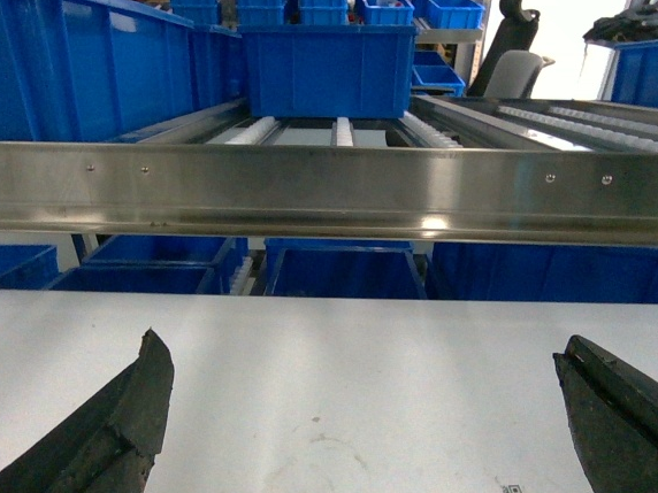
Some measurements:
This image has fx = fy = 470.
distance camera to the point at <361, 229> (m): 0.512
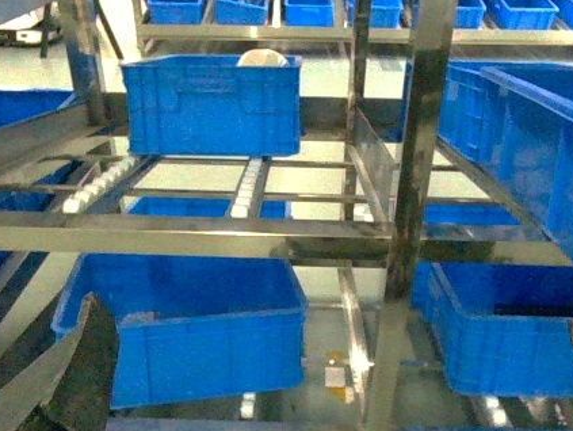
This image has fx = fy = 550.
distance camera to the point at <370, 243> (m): 0.689
